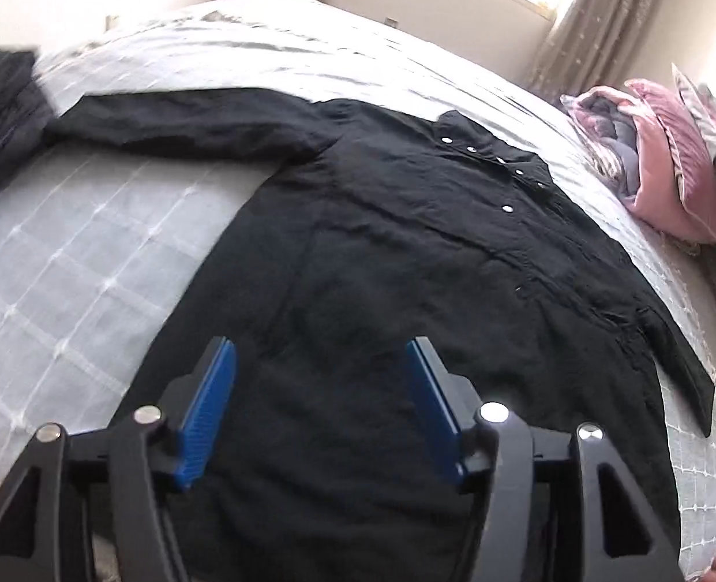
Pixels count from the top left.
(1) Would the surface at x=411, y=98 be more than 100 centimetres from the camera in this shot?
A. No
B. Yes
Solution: A. No
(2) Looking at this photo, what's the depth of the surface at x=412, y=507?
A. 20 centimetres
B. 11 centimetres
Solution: A. 20 centimetres
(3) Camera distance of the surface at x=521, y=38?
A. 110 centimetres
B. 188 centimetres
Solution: B. 188 centimetres
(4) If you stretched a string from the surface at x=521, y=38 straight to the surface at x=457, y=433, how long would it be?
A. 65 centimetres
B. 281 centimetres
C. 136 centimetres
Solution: B. 281 centimetres
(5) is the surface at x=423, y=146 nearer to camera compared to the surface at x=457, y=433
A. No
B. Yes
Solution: A. No
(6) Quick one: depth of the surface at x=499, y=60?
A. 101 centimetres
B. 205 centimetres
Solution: B. 205 centimetres
